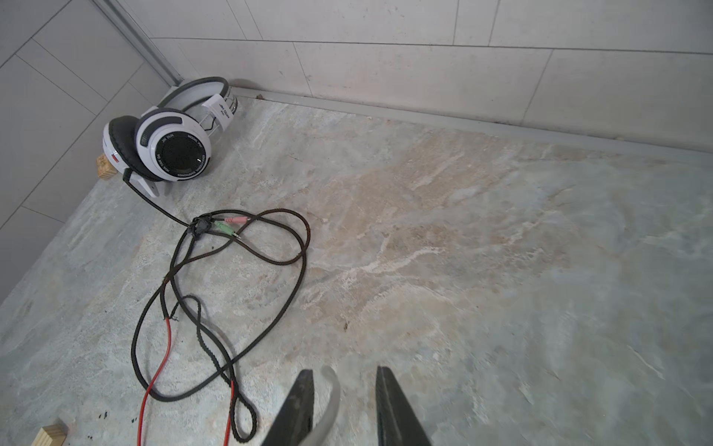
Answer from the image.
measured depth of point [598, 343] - 213 mm
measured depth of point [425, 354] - 244 mm
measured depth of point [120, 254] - 412 mm
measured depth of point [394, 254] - 288 mm
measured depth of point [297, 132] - 407 mm
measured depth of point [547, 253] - 248 mm
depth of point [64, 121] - 494 mm
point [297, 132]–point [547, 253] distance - 366 mm
